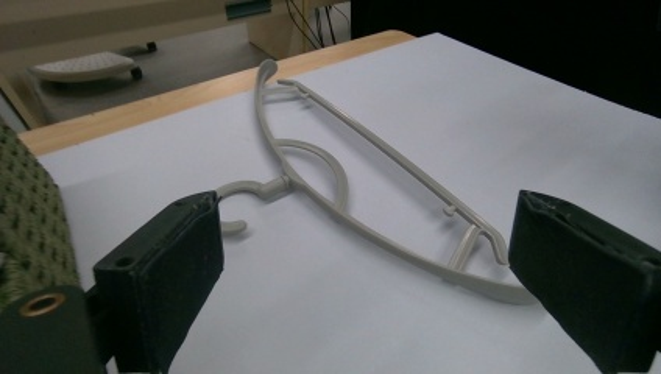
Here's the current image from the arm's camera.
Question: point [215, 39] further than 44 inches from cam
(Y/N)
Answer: Y

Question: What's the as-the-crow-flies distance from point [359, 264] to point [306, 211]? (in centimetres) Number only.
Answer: 6.9

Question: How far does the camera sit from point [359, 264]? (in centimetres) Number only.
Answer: 26.2

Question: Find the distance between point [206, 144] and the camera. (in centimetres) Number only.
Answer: 36.3

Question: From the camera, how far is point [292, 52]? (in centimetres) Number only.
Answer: 175.9

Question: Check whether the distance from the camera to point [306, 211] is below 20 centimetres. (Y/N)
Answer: N

